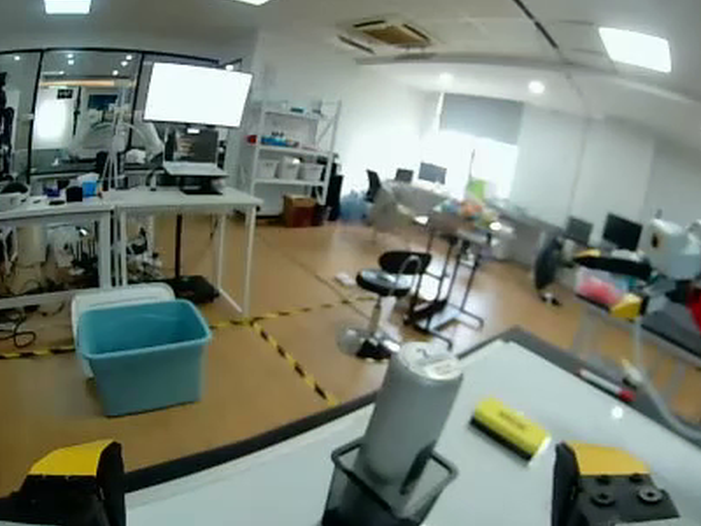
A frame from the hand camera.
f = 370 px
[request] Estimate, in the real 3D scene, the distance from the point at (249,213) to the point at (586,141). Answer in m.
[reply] ~4.10 meters
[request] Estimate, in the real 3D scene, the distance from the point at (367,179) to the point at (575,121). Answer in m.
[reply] ~3.12 meters
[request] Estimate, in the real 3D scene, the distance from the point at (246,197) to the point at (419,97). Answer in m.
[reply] ~4.49 meters
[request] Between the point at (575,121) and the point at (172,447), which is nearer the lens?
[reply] the point at (172,447)
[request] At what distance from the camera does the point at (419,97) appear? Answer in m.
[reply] ~5.46 meters
